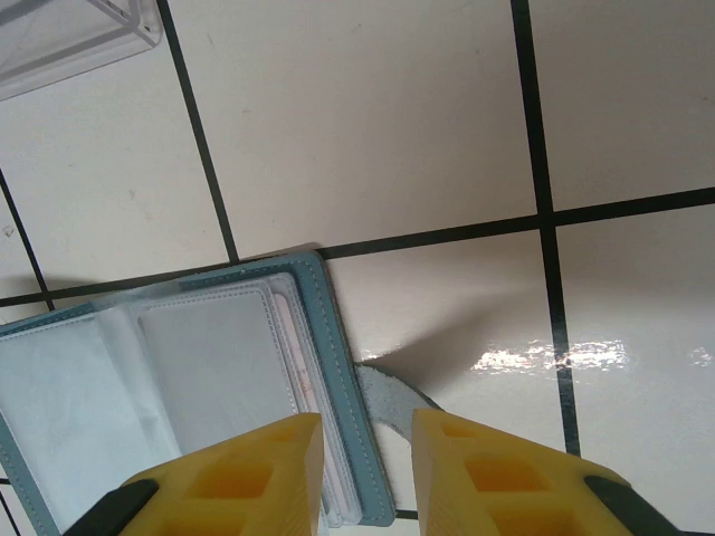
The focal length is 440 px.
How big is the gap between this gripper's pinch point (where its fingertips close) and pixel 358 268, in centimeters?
5.8

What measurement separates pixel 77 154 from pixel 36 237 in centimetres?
4.6

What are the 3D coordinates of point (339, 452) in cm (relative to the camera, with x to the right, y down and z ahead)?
(-0.6, 6.3, 15.4)

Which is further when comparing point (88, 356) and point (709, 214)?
point (88, 356)

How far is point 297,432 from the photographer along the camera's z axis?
7.9 cm

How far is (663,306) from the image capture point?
11.4cm

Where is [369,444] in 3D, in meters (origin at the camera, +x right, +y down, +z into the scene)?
(0.004, 0.059, 0.152)

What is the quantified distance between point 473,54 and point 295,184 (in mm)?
62

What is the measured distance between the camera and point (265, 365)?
15.0cm

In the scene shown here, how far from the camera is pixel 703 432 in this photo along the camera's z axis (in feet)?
0.39

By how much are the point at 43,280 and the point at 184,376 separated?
82 mm

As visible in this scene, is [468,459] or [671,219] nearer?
[468,459]

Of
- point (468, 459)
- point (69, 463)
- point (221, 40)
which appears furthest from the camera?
point (69, 463)

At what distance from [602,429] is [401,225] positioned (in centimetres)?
8.4

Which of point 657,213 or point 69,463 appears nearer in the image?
point 657,213

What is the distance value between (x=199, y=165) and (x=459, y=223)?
0.09 meters

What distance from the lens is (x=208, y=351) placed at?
15.6 centimetres

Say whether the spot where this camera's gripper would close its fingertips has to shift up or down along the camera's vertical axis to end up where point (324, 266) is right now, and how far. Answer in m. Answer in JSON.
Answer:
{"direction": "up", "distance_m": 0.036}

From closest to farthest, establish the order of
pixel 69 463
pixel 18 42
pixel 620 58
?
pixel 620 58 → pixel 18 42 → pixel 69 463

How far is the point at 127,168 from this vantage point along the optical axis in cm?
15.6

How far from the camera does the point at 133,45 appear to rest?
0.14m

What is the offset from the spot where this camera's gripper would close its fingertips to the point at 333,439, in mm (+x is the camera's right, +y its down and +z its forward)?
(-10, 23, 59)

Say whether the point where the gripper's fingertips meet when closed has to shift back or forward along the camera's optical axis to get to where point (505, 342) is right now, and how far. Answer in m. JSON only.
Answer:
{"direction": "forward", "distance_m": 0.037}

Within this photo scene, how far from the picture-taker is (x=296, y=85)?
128 mm

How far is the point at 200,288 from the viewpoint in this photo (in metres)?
0.16

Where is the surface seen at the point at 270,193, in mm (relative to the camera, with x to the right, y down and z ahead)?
(-27, -25, 140)

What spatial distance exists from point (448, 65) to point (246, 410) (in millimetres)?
129
